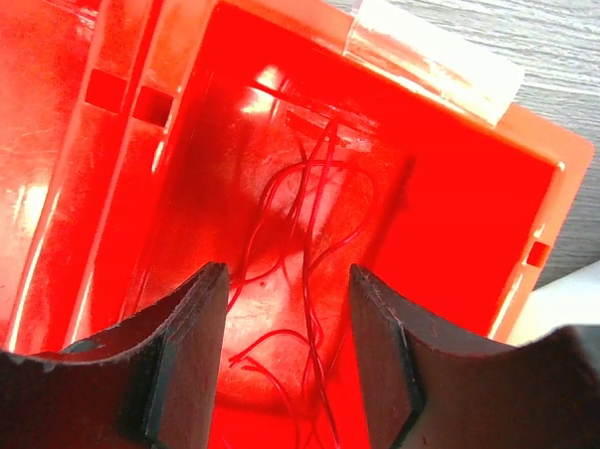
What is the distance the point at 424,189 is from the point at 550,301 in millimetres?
111

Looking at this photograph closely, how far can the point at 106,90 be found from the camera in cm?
8.1

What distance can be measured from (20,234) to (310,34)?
135 mm

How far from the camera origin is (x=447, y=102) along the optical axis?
0.318 ft

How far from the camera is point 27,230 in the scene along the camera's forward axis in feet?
0.49

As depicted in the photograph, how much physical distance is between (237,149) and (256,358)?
97 mm

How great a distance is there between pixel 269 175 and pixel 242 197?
0.58 inches

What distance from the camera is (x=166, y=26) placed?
0.262ft

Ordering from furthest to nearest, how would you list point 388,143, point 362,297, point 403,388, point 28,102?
point 388,143, point 28,102, point 362,297, point 403,388

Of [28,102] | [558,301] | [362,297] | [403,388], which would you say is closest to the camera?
[403,388]

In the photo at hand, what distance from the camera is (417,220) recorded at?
170 millimetres

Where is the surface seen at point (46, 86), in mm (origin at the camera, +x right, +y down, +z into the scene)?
(-93, -50, 141)

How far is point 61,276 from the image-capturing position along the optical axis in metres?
0.09

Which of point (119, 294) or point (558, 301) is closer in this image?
point (119, 294)

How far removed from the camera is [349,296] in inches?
5.72

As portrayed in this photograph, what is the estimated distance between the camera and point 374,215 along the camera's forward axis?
18.1cm

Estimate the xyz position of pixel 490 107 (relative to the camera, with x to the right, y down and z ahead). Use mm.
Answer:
(48, -29, 98)

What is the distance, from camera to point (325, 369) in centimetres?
19.2

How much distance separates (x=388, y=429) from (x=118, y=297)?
7.0 centimetres

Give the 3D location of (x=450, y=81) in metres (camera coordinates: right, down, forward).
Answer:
(0.037, -0.035, 0.095)

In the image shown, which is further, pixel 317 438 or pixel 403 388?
pixel 317 438

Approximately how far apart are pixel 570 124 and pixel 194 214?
0.627 ft

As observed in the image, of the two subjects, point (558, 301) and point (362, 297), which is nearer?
point (362, 297)
